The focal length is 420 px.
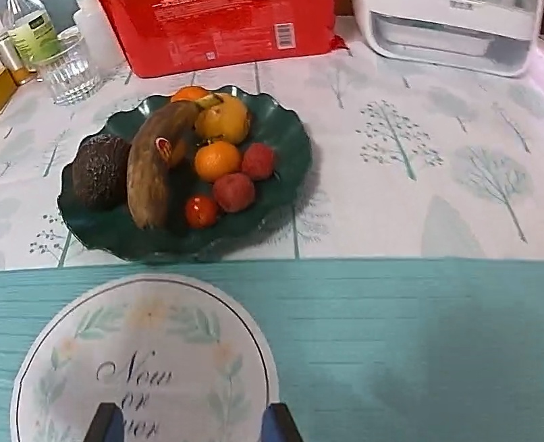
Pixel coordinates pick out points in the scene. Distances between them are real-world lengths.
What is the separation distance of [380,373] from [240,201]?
17.2 cm

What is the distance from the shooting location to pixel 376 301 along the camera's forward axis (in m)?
0.295

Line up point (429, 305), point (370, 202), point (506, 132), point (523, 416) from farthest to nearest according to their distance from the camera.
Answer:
point (506, 132) → point (370, 202) → point (429, 305) → point (523, 416)

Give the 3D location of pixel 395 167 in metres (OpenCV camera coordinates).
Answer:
(0.120, -0.054, 0.386)

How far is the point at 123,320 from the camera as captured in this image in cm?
29.5

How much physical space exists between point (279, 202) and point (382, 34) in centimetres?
34.0

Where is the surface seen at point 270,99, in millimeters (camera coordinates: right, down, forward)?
(2, -129, 427)

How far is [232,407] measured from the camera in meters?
0.247

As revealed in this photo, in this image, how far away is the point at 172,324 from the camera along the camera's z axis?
29.1 cm

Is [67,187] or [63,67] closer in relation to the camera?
[67,187]

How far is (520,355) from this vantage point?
0.843 ft

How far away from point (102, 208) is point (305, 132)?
202 mm

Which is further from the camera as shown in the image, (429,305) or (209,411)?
(429,305)

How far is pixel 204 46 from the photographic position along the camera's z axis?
20.11 inches

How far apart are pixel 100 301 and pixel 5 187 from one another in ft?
0.801

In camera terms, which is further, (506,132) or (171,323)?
(506,132)

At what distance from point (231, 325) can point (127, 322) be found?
8.2 centimetres

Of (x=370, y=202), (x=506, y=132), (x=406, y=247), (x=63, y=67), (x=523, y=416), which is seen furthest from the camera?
(x=63, y=67)

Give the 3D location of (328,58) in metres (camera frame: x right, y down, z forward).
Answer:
(0.084, -0.225, 0.537)

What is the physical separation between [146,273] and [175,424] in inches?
5.10

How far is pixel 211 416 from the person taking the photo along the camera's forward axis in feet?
0.799

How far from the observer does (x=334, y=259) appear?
0.320 meters

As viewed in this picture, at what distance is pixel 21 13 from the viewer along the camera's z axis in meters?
0.529
